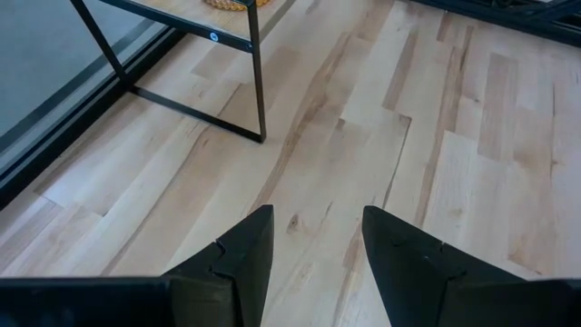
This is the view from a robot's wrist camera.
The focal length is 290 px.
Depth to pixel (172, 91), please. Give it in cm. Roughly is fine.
Pixel (172, 91) sits about 39 cm away.

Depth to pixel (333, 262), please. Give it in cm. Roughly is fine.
I'd say 29 cm.

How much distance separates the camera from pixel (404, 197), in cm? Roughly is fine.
Roughly 33 cm.

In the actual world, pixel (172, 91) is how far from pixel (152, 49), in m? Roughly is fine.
Straight line: 0.07 m.

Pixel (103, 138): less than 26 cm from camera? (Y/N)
N

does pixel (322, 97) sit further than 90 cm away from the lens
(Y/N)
N

